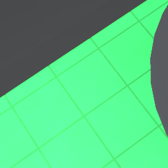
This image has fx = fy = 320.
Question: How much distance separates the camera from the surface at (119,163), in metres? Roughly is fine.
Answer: 0.22

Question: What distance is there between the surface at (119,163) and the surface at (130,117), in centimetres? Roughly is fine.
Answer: 3

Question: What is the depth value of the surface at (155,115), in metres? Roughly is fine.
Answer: 0.22

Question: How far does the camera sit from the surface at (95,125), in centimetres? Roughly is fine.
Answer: 23

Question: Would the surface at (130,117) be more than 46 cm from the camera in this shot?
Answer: nope

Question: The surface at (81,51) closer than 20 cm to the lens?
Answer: nope

